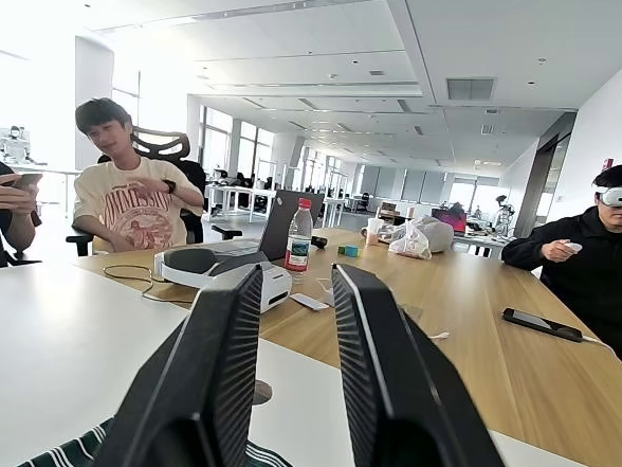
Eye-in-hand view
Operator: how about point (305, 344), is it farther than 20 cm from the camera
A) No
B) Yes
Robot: B
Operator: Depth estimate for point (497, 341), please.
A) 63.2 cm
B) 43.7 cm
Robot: A
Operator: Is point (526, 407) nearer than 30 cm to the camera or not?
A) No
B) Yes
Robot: A
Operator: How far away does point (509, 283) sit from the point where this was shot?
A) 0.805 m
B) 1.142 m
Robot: B
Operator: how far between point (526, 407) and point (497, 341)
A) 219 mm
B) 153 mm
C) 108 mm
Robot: A
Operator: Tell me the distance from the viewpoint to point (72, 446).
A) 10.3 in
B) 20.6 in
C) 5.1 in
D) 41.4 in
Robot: A
